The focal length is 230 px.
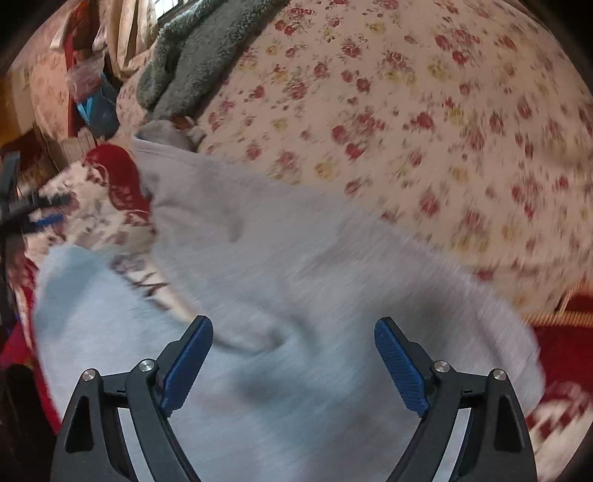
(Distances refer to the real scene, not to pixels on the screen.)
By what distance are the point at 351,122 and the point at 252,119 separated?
0.532ft

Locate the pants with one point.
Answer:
[296, 267]

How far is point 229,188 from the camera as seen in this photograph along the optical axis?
31.2cm

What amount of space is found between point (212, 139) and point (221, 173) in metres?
0.104

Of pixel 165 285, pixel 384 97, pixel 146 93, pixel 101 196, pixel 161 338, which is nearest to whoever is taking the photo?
pixel 161 338

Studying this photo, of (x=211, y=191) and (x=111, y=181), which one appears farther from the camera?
(x=111, y=181)

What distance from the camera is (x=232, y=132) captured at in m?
0.335

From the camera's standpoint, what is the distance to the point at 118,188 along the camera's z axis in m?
0.466

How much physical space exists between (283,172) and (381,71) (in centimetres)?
20.3

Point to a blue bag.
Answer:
(97, 107)

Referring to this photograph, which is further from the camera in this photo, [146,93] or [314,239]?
[146,93]

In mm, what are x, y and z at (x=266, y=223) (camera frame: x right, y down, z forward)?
(-35, -41, 294)

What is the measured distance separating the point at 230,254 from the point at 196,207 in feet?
0.276

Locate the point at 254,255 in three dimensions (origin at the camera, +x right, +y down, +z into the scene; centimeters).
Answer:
(-4.8, 0.1, 28.3)

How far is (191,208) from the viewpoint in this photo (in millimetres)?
292

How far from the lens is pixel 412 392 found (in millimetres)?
68

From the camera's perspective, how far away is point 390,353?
94 mm

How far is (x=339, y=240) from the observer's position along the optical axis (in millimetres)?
252

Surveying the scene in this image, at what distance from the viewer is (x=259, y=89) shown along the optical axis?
0.294 metres
